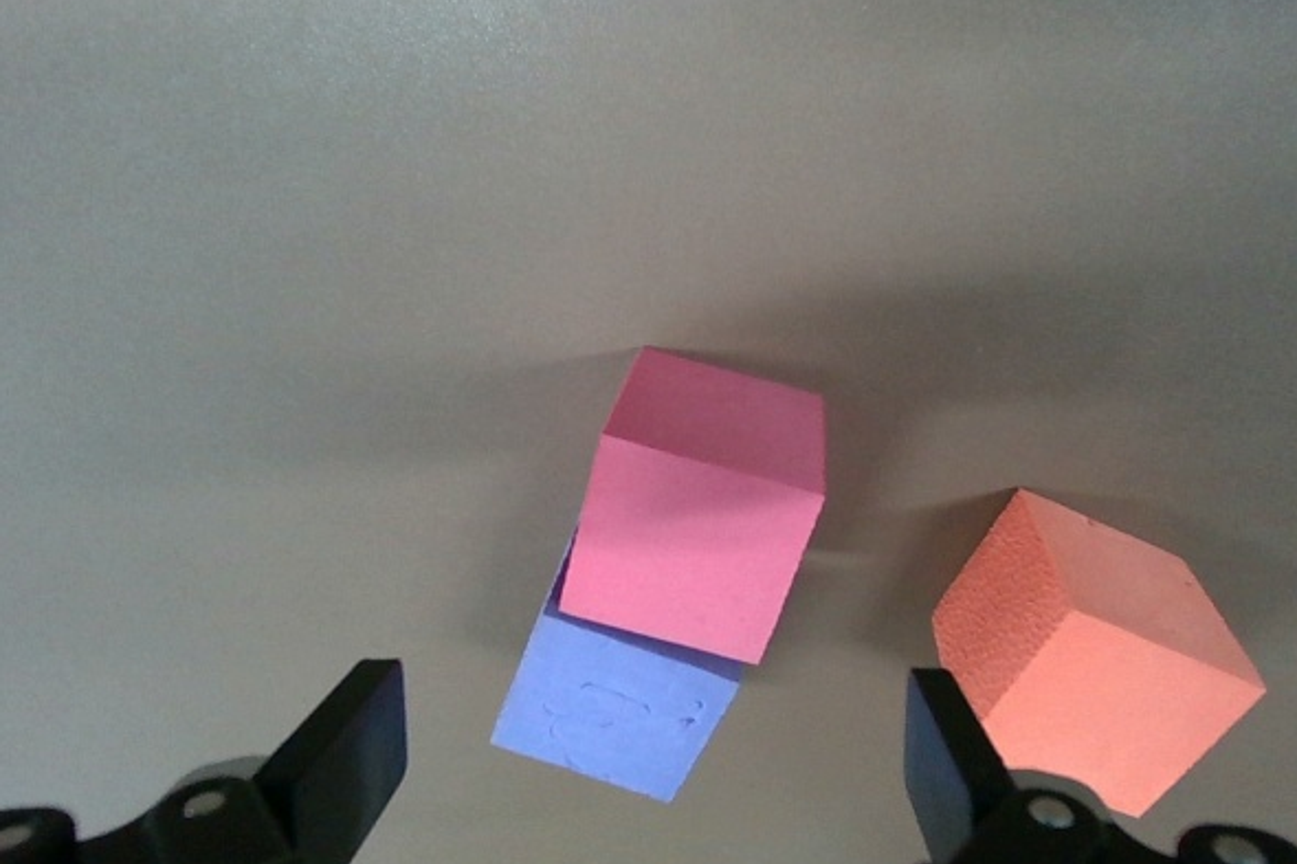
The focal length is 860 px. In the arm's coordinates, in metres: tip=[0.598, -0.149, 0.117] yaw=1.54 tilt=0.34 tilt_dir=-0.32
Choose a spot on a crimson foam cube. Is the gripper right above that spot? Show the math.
Crimson foam cube: at (700, 513)
Where the gripper would land: (695, 525)
Error right in the picture ≈ 0.001 m
Error up in the picture ≈ 0.003 m
Picture right, in the arm's axes = (cos(yaw), sin(yaw)) = (cos(1.54), sin(1.54)) = (0.031, 1.000)
Picture up, in the arm's axes = (-sin(yaw), cos(yaw)) = (-1.000, 0.031)
Move = error right × picture right + error up × picture up = 0.001 × (0.031, 1.000) + 0.003 × (-1.000, 0.031) = (-0.003, 0.001) m
New position = tip + move = (0.598, -0.149) + (-0.003, 0.001) = (0.595, -0.148) m
Length of the move = √((-0.003)² + 0.001²) = 0.003 m
Lined up (within 0.02 m)? 0.003 < 0.02, so yes
